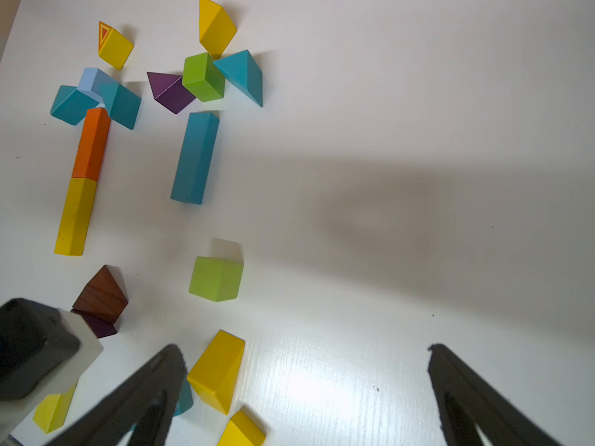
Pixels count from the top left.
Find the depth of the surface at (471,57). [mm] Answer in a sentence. Measured from the camera, the surface at (471,57) is 197 millimeters away.
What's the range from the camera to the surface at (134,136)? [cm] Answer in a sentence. The estimated depth of the surface at (134,136) from the camera is 30.9 centimeters.
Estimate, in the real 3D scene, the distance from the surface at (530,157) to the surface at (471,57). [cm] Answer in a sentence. The vector from the surface at (530,157) to the surface at (471,57) has a length of 8.7 centimeters.
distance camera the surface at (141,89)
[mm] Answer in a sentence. The range from the camera to the surface at (141,89) is 320 millimeters.
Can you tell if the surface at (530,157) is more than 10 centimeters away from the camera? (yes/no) yes
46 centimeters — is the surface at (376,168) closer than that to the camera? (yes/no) yes
